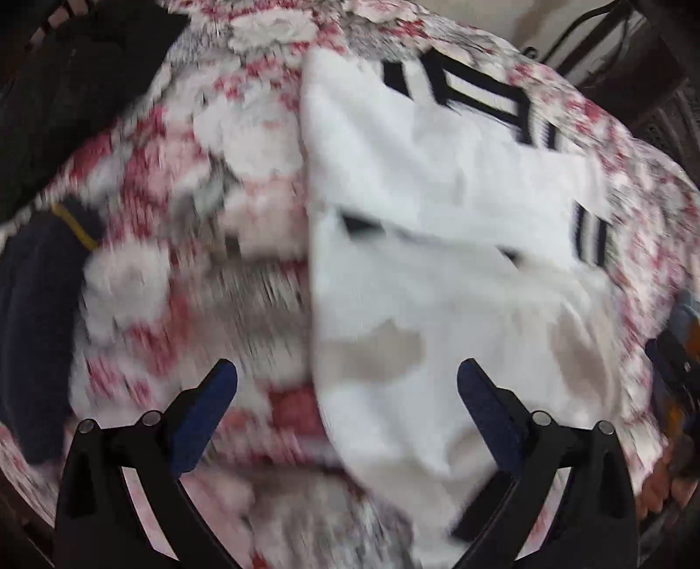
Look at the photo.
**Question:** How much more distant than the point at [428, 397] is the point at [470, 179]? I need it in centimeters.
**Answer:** 3.2 cm, approximately.

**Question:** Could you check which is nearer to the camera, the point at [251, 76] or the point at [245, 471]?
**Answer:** I'd say the point at [245, 471].

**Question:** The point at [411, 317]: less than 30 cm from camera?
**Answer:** yes

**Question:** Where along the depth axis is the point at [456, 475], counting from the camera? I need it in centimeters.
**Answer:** Approximately 14.6 cm.

